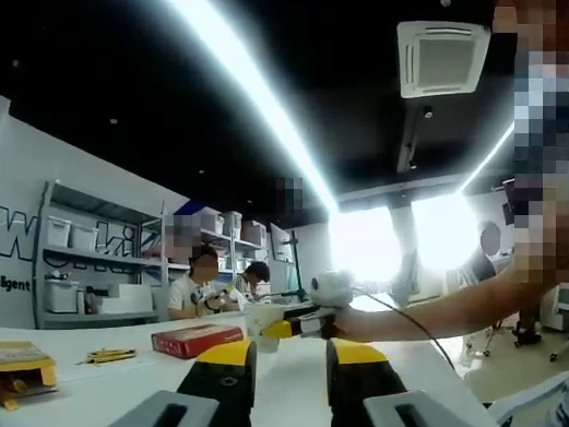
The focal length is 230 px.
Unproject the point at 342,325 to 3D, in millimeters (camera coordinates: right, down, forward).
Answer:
(105, 205, 376)

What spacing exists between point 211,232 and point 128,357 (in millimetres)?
2993

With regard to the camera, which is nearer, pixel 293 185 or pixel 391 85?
pixel 391 85

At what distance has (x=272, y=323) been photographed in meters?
0.353

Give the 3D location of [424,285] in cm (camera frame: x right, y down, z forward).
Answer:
(284.0, 142.0, 389.8)

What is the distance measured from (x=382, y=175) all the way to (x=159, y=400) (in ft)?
15.865

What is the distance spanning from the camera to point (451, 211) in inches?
163.91

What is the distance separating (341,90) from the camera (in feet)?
7.698

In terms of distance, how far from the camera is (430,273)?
3914mm

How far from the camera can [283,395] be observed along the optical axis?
0.831 feet

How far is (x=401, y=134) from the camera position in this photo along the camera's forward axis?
3071 mm

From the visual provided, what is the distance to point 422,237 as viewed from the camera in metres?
4.244

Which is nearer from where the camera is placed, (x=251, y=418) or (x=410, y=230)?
(x=251, y=418)

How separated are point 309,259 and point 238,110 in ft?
11.626

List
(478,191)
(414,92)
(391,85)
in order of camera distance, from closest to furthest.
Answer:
1. (414,92)
2. (391,85)
3. (478,191)

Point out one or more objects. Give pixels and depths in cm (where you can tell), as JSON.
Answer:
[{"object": "red flat box", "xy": [196, 340], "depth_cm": 48.3}, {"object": "opened yellow box", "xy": [4, 367]}, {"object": "cup", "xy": [260, 323], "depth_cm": 35.2}]

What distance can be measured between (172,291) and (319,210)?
170.66 inches

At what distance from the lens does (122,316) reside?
62.92 inches
